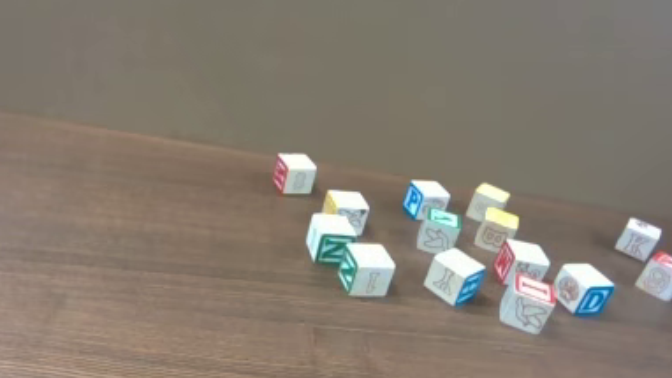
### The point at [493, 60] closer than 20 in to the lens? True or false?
False.

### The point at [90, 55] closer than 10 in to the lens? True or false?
False.

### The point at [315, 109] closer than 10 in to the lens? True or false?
False.

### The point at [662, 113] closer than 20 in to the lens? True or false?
False.

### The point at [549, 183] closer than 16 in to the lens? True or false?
False.

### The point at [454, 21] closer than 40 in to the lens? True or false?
True.

